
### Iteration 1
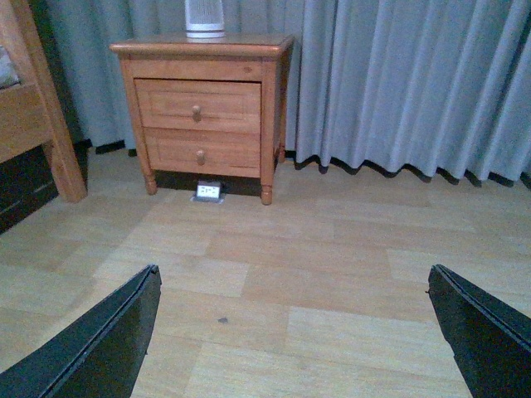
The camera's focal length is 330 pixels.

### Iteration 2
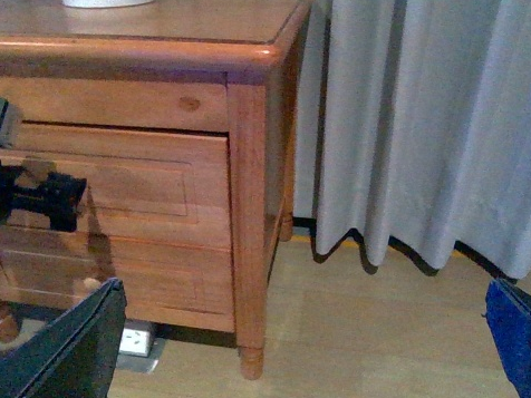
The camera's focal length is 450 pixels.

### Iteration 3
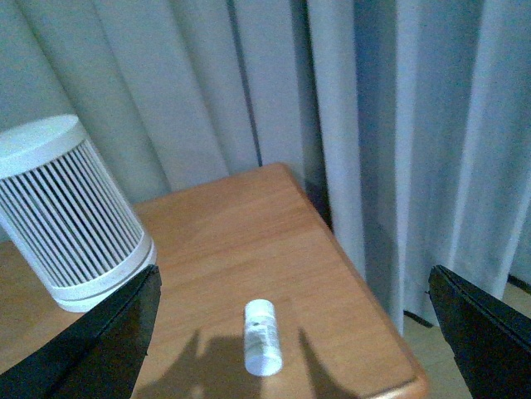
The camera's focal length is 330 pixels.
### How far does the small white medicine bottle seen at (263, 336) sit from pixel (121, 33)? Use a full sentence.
The Euclidean distance from pixel (121, 33) to the small white medicine bottle seen at (263, 336) measures 373 millimeters.

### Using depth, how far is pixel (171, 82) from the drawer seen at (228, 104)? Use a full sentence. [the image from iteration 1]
A straight line from pixel (171, 82) to the drawer seen at (228, 104) would be 172 millimeters long.

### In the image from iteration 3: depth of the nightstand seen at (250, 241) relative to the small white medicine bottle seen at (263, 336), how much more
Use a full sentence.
Along the viewing axis, the nightstand seen at (250, 241) lies beyond the small white medicine bottle seen at (263, 336) by 143 millimeters.

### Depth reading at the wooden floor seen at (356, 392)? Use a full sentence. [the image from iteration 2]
The wooden floor seen at (356, 392) appears at a camera distance of 671 millimeters.

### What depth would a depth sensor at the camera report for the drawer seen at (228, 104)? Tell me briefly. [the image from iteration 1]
The depth of the drawer seen at (228, 104) is 920 millimeters.

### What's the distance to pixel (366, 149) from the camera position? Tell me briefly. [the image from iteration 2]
The depth at pixel (366, 149) is 834 millimeters.

